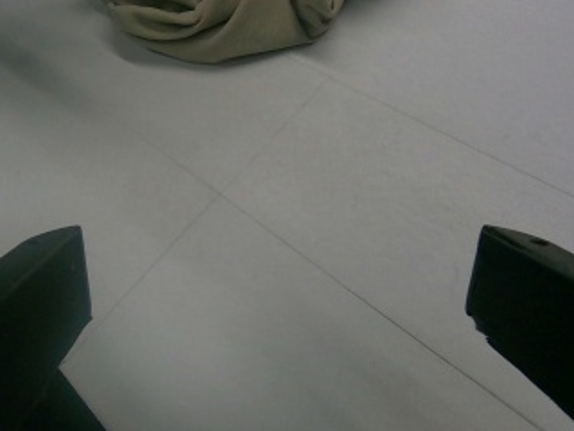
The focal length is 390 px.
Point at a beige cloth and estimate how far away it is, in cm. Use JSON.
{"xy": [198, 31], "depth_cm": 22.0}
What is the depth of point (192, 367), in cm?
16.4
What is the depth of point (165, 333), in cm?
17.2
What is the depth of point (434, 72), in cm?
20.8
